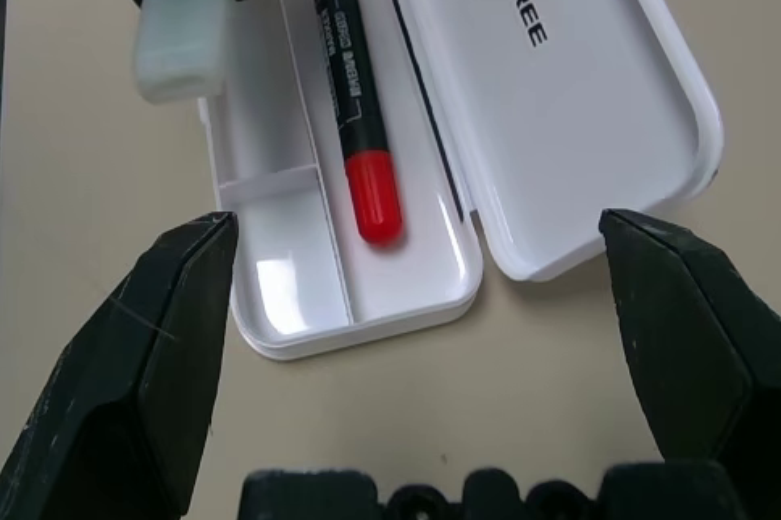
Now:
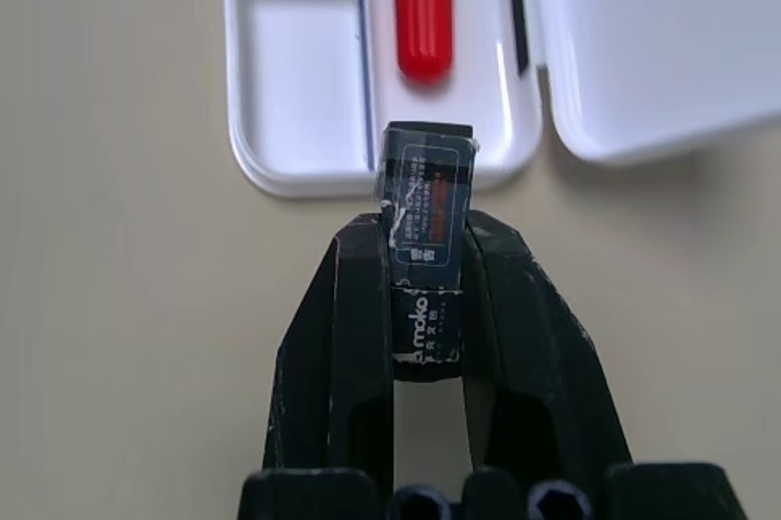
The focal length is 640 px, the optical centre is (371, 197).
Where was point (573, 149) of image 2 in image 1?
[511, 274]
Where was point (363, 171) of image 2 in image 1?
[349, 326]
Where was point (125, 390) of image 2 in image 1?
out of view
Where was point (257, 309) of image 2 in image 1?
[277, 459]
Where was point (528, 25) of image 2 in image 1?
[459, 180]
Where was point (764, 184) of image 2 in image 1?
hidden
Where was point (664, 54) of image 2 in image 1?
[556, 184]
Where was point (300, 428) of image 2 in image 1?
on the gripper
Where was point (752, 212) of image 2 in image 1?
hidden
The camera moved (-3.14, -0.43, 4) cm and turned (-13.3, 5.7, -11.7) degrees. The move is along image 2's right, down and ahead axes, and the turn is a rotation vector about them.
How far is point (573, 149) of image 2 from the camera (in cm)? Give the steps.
Match in image 1: (511, 274)
Lens distortion: small
Corrected for the turn = (511, 274) rotated by (13.3, -5.7, 11.7) degrees = (442, 146)
Shift in x = 442 - 573 = -131 px
Pixels from centre = 442 - 371 = 71 px
Depth = (focal length * move right - pixels from centre * move ahead) / shift = (640 * (-3.14) - 71 * 4) / (-131) = (-2009.6 - 284) / (-131) = -2293.6 / (-131) = 17.5 cm
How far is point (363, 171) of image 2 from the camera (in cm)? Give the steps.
Match in image 1: (349, 326)
Lens distortion: small
Corrected for the turn = (349, 326) rotated by (13.3, -5.7, 11.7) degrees = (275, 164)
Shift in x = 275 - 363 = -88 px
Pixels from centre = 275 - 371 = -96 px
Depth = (focal length * move right - pixels from centre * move ahead) / shift = (640 * (-3.14) - (-96) * 4) / (-88) = (-2009.6 - (-384)) / (-88) = -1625.6 / (-88) = 18.5 cm
